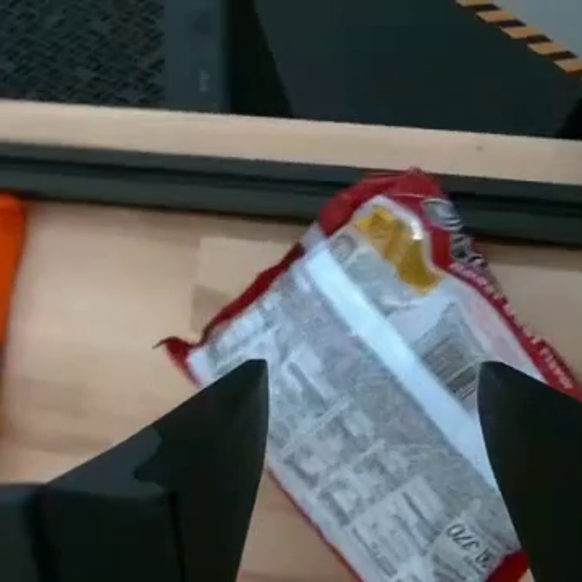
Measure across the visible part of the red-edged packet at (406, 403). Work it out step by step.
Actual span ≈ 8.7 cm
Edge pixels: (293, 500), (513, 314)
Span in the image = √((513 − 293)² + (500 − 314)²) = 288 px
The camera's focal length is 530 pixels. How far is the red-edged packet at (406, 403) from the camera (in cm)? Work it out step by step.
Depth = focal length × actual span / span in the image = 530 × 8.7 / 288 = 16.0 cm
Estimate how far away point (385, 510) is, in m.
0.155
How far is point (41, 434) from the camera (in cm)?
21.2
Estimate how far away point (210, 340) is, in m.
0.175
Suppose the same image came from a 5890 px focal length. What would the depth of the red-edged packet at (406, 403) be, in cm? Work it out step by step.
Depth = focal length × actual span / span in the image = 5890 × 8.7 / 288 = 177.9 cm
